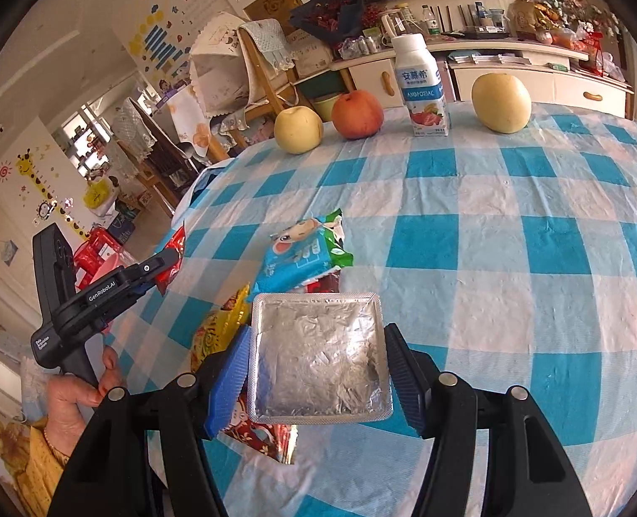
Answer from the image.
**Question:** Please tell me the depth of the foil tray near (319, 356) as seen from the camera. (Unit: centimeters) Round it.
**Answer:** 10cm.

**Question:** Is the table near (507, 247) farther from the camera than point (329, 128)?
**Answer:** Nope.

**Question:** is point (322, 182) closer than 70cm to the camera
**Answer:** Yep.

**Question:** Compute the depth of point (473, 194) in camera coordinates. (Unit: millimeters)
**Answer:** 196mm.

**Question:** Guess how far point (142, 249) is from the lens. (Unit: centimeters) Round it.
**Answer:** 205cm.

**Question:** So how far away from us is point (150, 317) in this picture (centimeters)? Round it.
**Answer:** 30cm.

